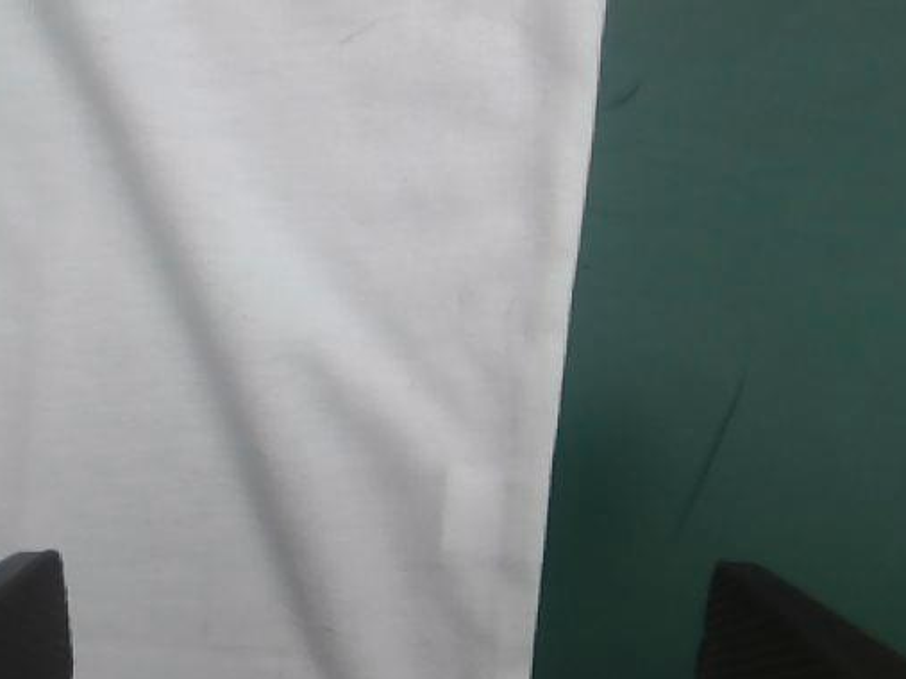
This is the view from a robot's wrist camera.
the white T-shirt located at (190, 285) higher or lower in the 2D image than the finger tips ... higher
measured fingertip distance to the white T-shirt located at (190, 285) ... 114 millimetres
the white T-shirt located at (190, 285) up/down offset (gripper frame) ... 22 millimetres up
